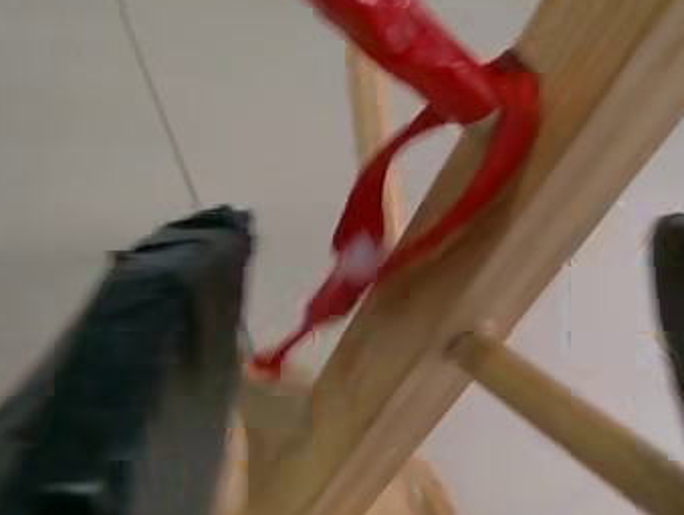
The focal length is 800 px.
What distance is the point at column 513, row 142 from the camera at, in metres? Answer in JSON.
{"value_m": 0.112}

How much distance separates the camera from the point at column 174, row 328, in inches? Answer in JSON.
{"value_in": 2.7}

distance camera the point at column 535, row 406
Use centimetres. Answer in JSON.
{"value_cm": 12.5}

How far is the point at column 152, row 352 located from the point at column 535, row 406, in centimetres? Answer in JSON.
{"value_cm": 7.6}

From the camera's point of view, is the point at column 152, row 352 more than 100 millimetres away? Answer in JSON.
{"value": false}

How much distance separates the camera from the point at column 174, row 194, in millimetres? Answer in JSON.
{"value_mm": 315}

